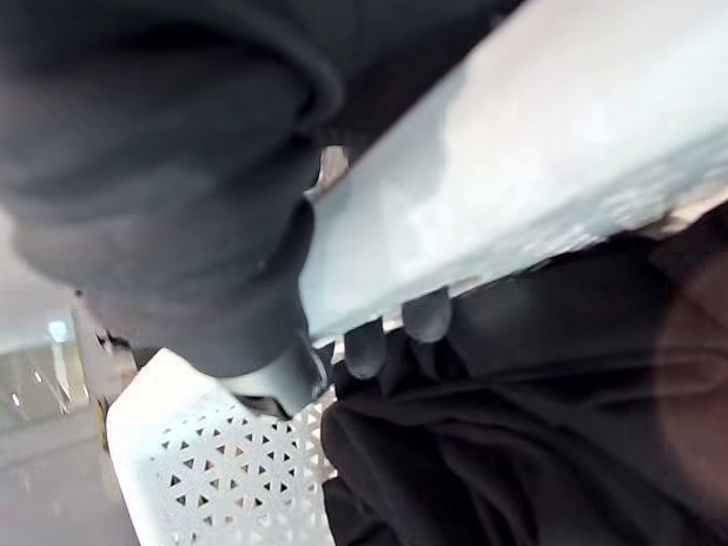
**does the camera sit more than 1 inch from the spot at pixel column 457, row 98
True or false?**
True

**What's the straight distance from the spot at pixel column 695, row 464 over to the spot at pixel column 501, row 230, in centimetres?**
About 13.6 centimetres

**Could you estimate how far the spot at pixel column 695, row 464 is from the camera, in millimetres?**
About 125 millimetres

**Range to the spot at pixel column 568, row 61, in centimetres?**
About 4.6 centimetres

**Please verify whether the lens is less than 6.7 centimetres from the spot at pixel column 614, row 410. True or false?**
False

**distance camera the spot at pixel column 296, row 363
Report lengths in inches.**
About 3.1 inches

